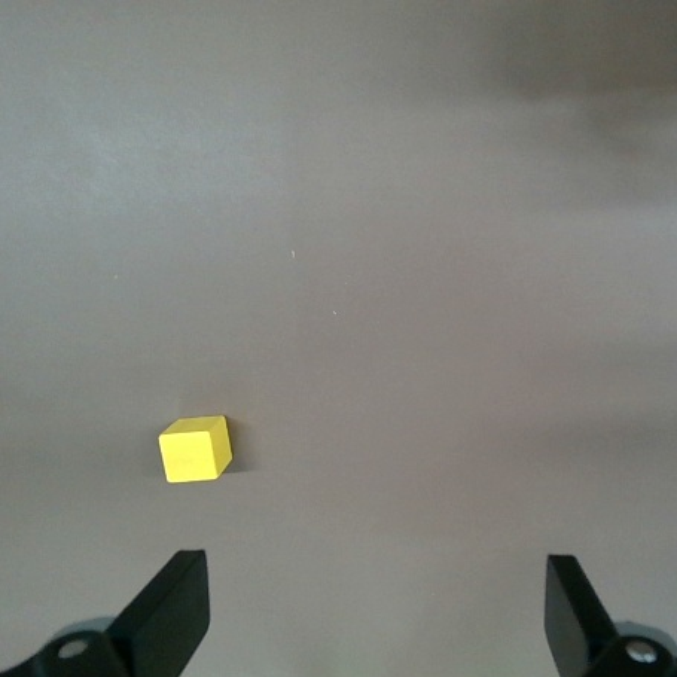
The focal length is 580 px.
Robot, how far forward along the gripper's pointing direction is the block at (195, 448) from your fingertips? Use mm.
~371 millimetres.
Looking at the image, how far left or right of the fingertips is the block at (195, 448)? Use mm.
196 millimetres to the left.
